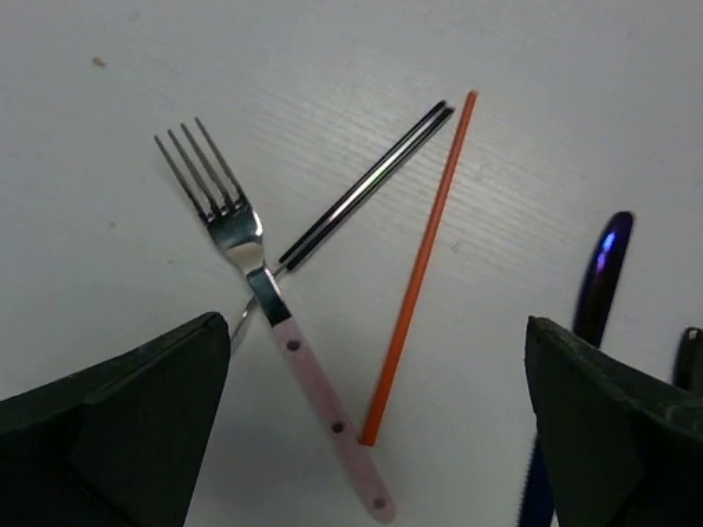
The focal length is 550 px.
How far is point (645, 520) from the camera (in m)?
0.064
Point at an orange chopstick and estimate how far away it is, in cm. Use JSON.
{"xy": [418, 268], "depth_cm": 28.1}
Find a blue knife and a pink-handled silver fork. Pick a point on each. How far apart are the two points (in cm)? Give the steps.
Blue knife: at (595, 284), depth ≈ 29.2 cm
Pink-handled silver fork: at (275, 325), depth ≈ 27.3 cm
Gap across the image ≈ 16.9 cm
Depth gap = 29.2 − 27.3 = 1.9 cm
Distance = √(gap across the image² + depth gap²) = √(16.9² + 1.9²) = 17.0 cm
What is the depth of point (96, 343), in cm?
26.7
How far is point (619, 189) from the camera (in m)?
0.295
